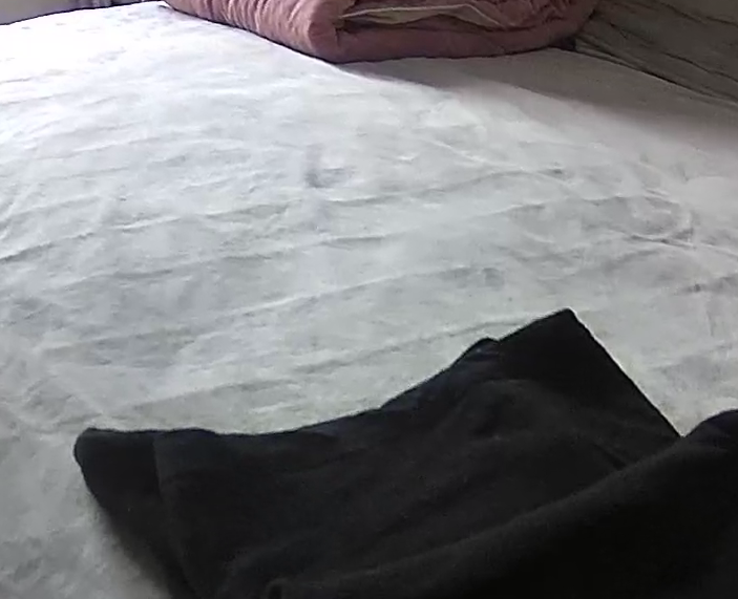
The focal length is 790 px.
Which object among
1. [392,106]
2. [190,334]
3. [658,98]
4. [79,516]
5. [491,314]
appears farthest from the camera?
[658,98]

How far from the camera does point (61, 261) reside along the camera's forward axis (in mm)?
423

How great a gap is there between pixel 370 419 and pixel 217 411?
0.067 m

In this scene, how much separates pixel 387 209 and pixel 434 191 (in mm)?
55

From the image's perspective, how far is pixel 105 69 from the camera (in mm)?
887

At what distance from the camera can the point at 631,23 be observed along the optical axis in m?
1.102

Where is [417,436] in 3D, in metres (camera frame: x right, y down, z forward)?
(0.017, 0.049, 0.278)

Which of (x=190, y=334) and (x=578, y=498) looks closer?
(x=578, y=498)

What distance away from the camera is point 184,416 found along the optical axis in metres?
0.307

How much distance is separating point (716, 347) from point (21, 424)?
34.6 centimetres

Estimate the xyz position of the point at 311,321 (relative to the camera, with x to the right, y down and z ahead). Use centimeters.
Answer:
(-2.8, 1.1, 38.3)

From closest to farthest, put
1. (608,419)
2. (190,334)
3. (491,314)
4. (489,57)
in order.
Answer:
(608,419) → (190,334) → (491,314) → (489,57)

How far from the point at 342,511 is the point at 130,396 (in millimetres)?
119

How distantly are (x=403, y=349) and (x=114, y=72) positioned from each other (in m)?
0.656

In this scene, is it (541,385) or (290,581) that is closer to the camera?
(290,581)

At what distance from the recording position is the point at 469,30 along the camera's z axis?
1.038 m

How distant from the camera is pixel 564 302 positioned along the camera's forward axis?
1.392 ft

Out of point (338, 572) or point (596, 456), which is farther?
point (596, 456)

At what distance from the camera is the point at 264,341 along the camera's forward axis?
0.362 metres

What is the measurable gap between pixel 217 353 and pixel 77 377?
65 mm

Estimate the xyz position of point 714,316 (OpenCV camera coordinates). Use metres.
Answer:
(0.202, 0.003, 0.430)

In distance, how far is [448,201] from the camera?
0.537 m

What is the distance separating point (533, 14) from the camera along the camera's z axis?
108.9cm
